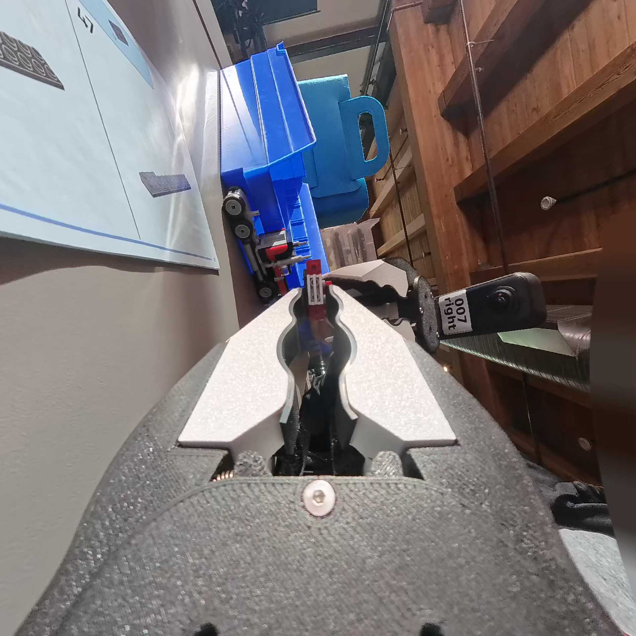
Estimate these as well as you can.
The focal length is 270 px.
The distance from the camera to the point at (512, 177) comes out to 3.11 meters.
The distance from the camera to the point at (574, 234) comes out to 2.56 meters.
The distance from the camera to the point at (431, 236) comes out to 4.05 meters.
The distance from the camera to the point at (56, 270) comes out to 0.07 meters.
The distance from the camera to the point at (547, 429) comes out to 3.40 meters.
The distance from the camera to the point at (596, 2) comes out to 2.01 meters.
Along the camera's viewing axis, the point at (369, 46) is 4.43 meters out.
